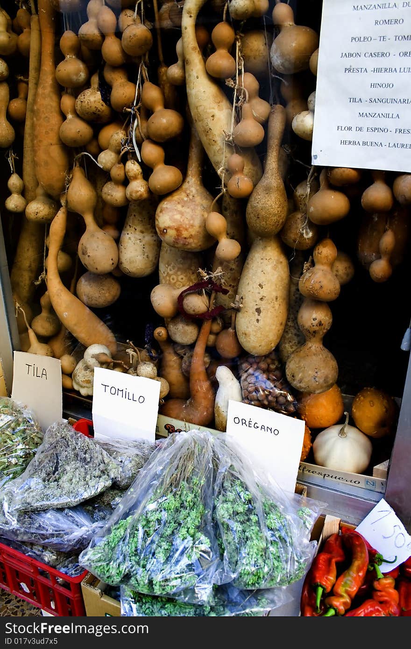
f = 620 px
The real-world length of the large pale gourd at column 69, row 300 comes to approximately 31 centimeters.
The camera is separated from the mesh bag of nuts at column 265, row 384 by 114 centimeters.
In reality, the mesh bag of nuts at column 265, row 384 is 9 centimeters wide.
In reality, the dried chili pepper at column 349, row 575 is 4 centimeters wide.
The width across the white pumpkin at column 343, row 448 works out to 11 centimeters.
